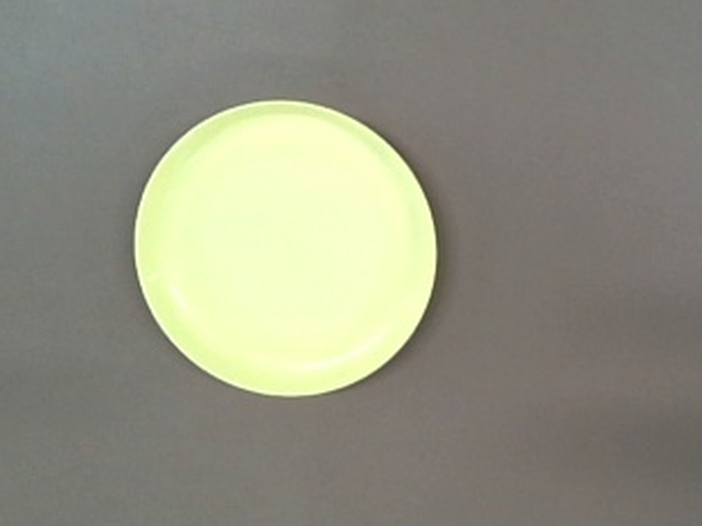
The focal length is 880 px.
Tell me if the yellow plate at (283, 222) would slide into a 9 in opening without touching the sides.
Yes.
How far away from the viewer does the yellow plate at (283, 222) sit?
54.9 cm.
